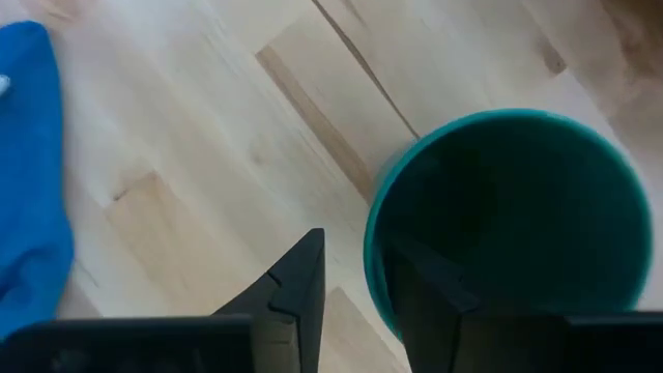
Prompt: Coming at the green cup @ x=512, y=191 from the side nearest the gripper: is that from the left or right in the image?
Response: left

Prompt: Should the camera swing left or right to carry the blue cloth @ x=35, y=232 away from the centre of the view?
Response: right

Prompt: Sorting detections by x descending, would the blue cloth @ x=35, y=232 come after or before an object sitting exactly at the image centre?
Response: after

Prompt: From the camera's view, is it false that the green cup @ x=512, y=191 is to the right of the gripper?
Response: no

